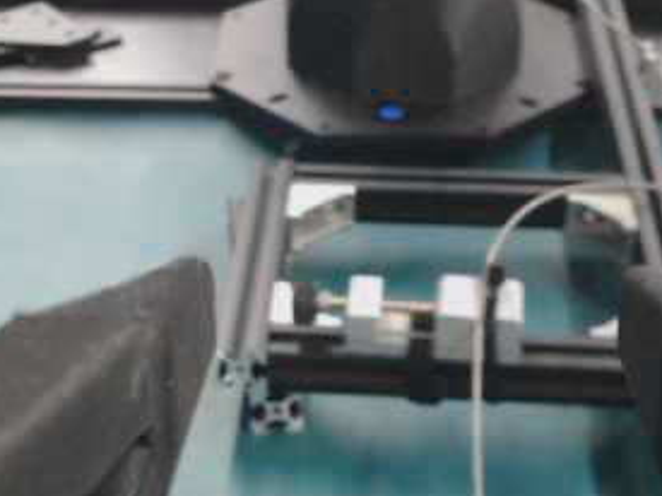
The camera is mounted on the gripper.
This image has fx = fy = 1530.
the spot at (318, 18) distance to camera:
0.794 m
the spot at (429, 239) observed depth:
0.706 m
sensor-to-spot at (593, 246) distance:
0.696 m
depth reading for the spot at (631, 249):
0.664 m
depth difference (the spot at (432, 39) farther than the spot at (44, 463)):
0.672 m
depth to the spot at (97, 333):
0.132 m
